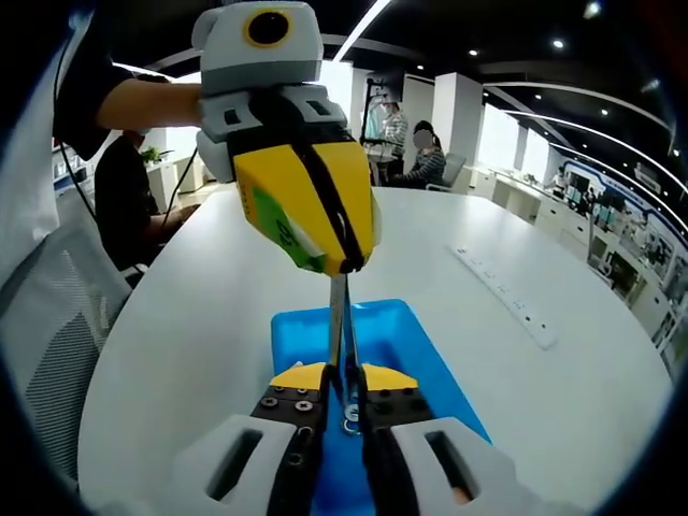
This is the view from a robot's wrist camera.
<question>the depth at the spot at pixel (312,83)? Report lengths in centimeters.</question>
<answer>It's about 11.4 centimeters away.</answer>
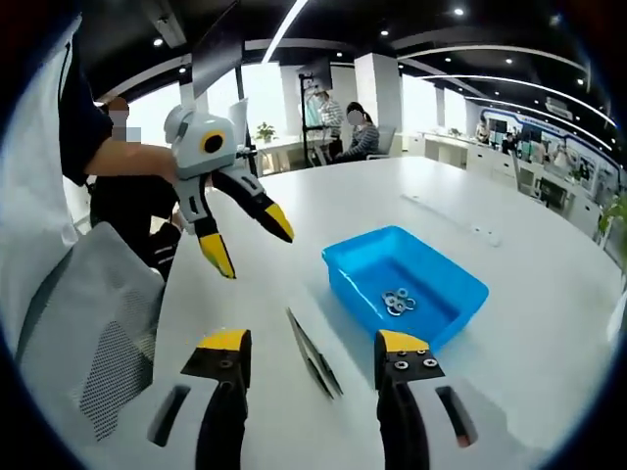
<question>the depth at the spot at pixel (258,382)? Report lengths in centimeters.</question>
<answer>It's about 15.8 centimeters away.</answer>
